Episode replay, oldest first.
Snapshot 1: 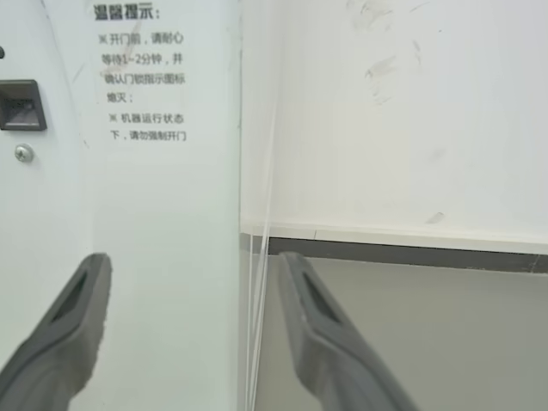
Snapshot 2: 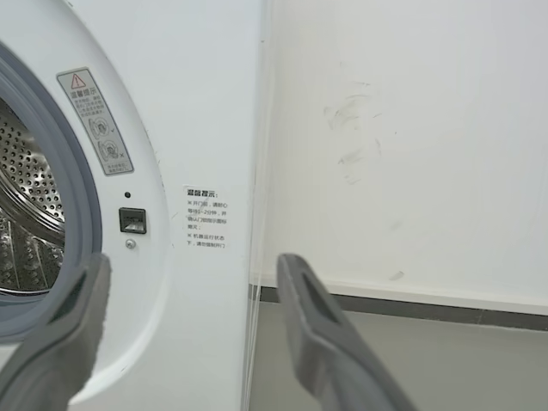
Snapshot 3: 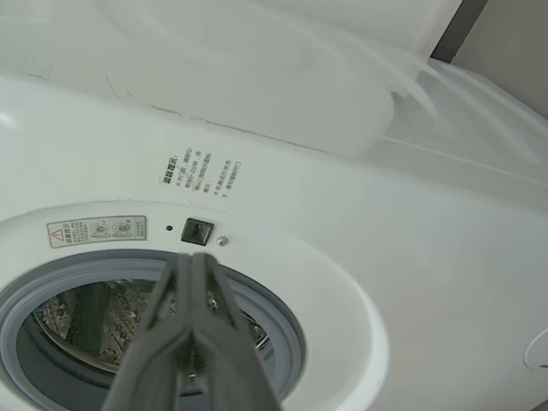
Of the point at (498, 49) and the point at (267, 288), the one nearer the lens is the point at (267, 288).
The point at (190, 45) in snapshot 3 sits 0.39 m from the camera.
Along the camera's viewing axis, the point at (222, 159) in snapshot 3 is 0.28 m out.
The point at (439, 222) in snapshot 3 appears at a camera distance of 0.34 m.
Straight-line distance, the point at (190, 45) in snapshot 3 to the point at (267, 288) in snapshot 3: 0.23 m.
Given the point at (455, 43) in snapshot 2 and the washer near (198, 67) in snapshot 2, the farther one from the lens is the point at (455, 43) in snapshot 2.
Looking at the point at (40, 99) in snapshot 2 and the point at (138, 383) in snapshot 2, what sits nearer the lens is the point at (40, 99) in snapshot 2.
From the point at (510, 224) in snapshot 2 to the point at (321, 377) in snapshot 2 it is 0.98 m.
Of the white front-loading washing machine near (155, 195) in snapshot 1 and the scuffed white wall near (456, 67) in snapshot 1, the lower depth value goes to the white front-loading washing machine.
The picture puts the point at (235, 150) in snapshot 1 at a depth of 0.16 m.
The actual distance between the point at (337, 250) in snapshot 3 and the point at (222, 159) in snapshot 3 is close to 0.12 m.
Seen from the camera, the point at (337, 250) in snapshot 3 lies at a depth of 0.34 m.
